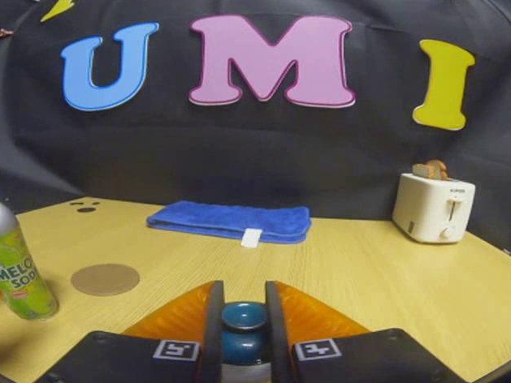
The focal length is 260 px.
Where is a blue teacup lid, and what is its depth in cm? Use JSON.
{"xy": [245, 345], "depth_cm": 9.2}
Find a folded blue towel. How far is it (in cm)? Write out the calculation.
Pixel: (231, 221)
Endpoints: (148, 218), (310, 226)
Apparent size = √((310 − 148)² + (226 − 218)²) = 162 px
Real size ≈ 37.2 cm
Distance = focal length × real size / apparent size = 260 × 37.2 / 162 = 59.7 cm
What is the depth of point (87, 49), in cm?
53.2
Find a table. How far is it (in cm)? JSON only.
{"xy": [419, 297], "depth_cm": 26.9}
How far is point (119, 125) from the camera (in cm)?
62.0
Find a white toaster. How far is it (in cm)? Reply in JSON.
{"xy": [433, 208], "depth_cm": 42.8}
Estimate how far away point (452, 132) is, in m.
0.49
